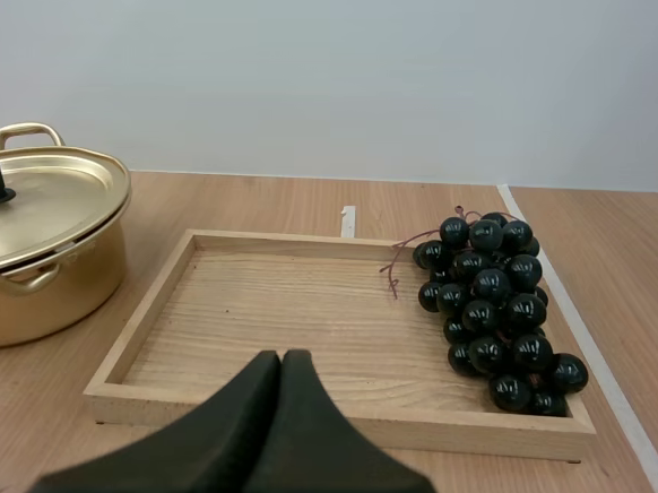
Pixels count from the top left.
> Does the spot at pixel (26, 319) fall at a range of less than 0.6 m from the camera? (Y/N)
Y
> The spot at pixel (656, 468) is how far from the spot at pixel (65, 309)? A rough figure will do.
~0.35 m
> How far is the spot at pixel (453, 282) from me, looking through this camera? A rough figure will do.
~0.30 m
> I want the one farther from the camera, the spot at pixel (389, 259) or the spot at pixel (656, 468).
the spot at pixel (389, 259)
